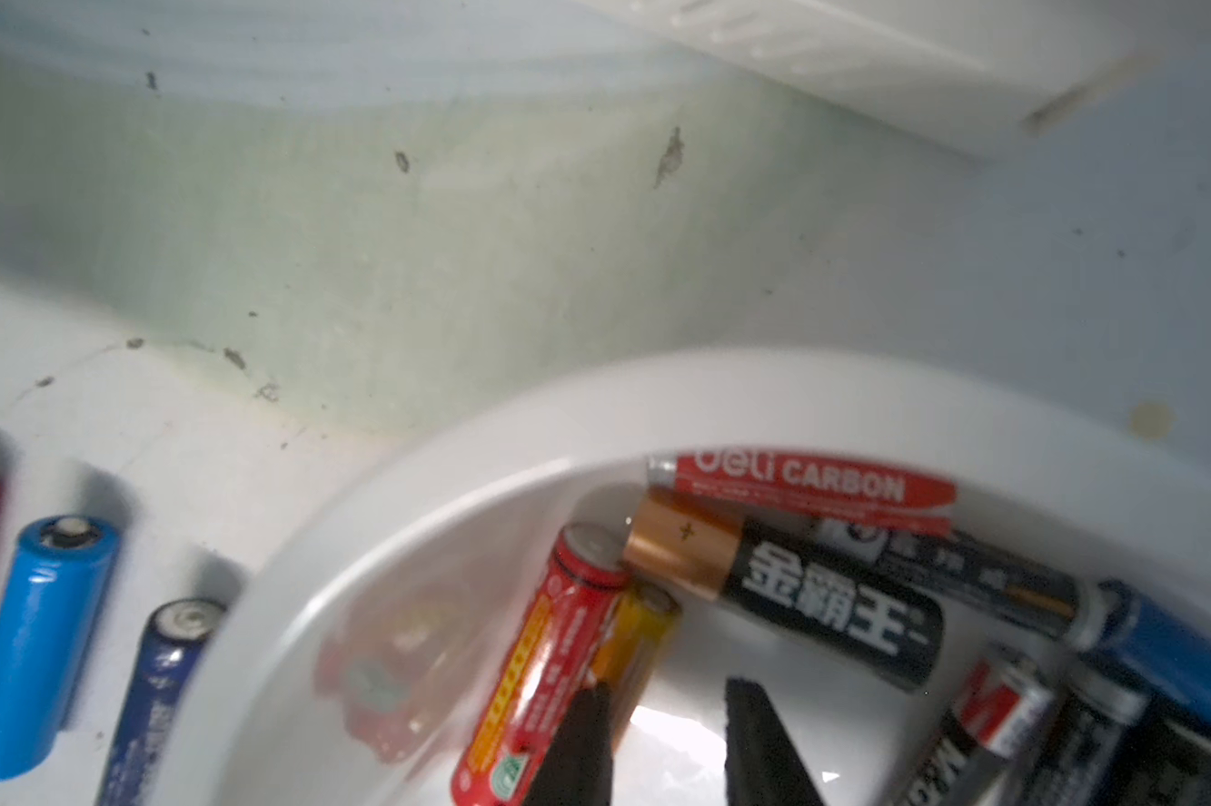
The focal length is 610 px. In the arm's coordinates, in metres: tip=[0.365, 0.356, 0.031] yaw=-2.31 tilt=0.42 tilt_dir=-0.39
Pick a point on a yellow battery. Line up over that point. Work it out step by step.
Yellow battery: pixel (637, 647)
Where the gripper would land: (656, 680)
Offset right in the picture ~ -0.003 m
Offset up in the picture ~ 0.007 m
Picture right, in the arm's axes = (cos(yaw), sin(yaw)) = (cos(-2.31), sin(-2.31)) = (-0.674, -0.739)
Picture up, in the arm's axes = (-sin(yaw), cos(yaw)) = (0.739, -0.674)
Move = offset right * picture right + offset up * picture up = -0.003 * (-0.674, -0.739) + 0.007 * (0.739, -0.674) = (0.007, -0.003) m
New position = tip + move = (0.365, 0.356) + (0.007, -0.003) = (0.372, 0.353) m
Length of the move = sqrt(0.007**2 + (-0.003)**2) = 0.008 m
Lined up before the move (within 0.02 m)? 0.008 < 0.02, so yes
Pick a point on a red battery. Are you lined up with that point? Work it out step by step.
Red battery: pixel (541, 674)
Where the gripper would land: (656, 680)
Offset right in the picture ~ -0.018 m
Offset up in the picture ~ 0.004 m
Picture right, in the arm's axes = (cos(yaw), sin(yaw)) = (cos(-2.31), sin(-2.31)) = (-0.674, -0.739)
Picture up, in the arm's axes = (-sin(yaw), cos(yaw)) = (0.739, -0.674)
Move = offset right * picture right + offset up * picture up = -0.018 * (-0.674, -0.739) + 0.004 * (0.739, -0.674) = (0.015, 0.011) m
New position = tip + move = (0.365, 0.356) + (0.015, 0.011) = (0.380, 0.367) m
Length of the move = sqrt(0.015**2 + 0.011**2) = 0.019 m
Lined up (within 0.02 m)? 0.019 < 0.02, so yes
